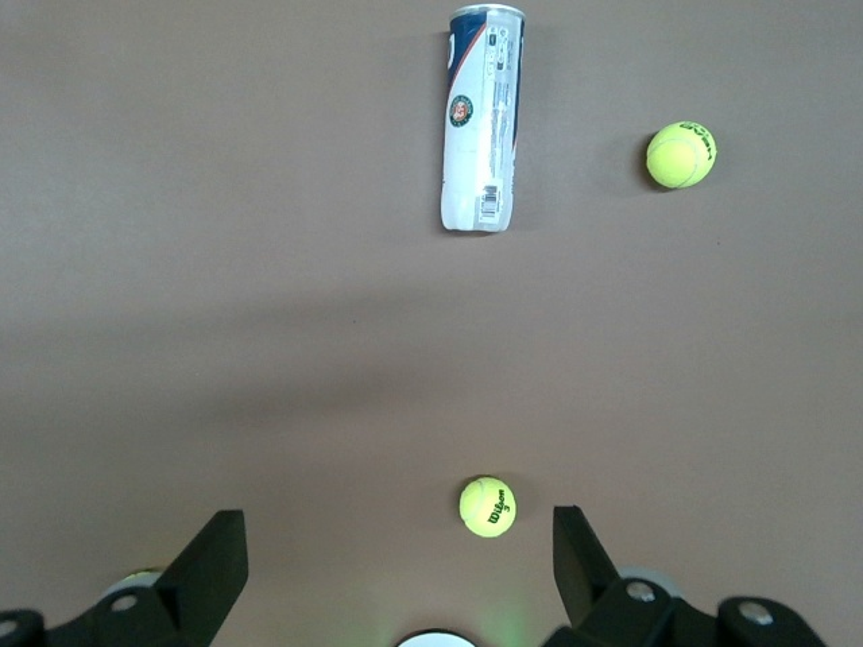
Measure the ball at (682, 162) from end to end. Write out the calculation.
Real size ~ 6.4 cm
Opposite edges: (682, 121), (682, 186)
Size in the image = 186 - 121 = 65 px
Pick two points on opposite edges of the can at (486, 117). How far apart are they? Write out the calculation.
Real size ~ 7.1 cm
Opposite edges: (446, 115), (516, 119)
Size in the image = sqrt((516 - 446)**2 + (119 - 115)**2) = 70 px
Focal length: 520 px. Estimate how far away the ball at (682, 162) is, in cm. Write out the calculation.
Depth = focal length * real size / size in the image = 520 * 6.4 / 65 = 51.2 cm
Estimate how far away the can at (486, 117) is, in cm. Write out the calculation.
Depth = focal length * real size / size in the image = 520 * 7.1 / 70 = 52.7 cm
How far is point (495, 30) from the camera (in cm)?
49.5
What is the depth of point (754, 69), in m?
0.556
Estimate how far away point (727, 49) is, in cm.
55.2
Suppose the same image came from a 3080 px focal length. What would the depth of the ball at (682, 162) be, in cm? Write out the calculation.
Depth = focal length * real size / size in the image = 3080 * 6.4 / 65 = 303.3 cm
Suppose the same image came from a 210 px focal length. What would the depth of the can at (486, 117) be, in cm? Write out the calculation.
Depth = focal length * real size / size in the image = 210 * 7.1 / 70 = 21.3 cm
